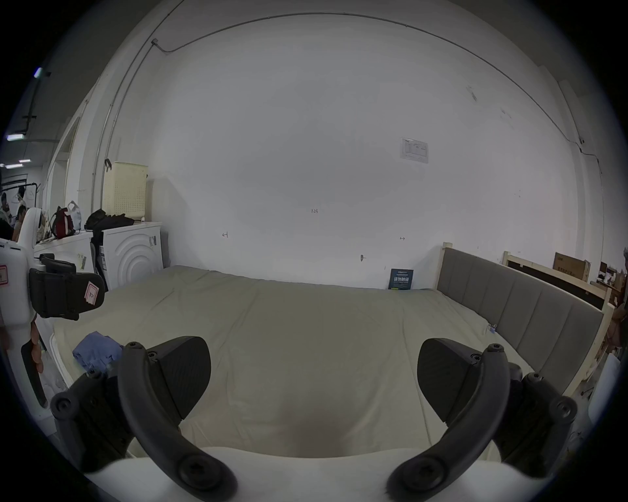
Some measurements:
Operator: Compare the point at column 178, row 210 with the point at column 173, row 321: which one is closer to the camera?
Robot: point at column 173, row 321
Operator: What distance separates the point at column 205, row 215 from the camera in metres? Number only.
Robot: 1.24
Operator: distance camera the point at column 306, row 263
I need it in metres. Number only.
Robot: 1.25
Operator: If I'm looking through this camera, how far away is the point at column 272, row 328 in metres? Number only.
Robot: 0.66
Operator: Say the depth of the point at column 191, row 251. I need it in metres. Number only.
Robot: 1.30
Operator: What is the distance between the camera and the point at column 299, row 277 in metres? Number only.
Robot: 1.26
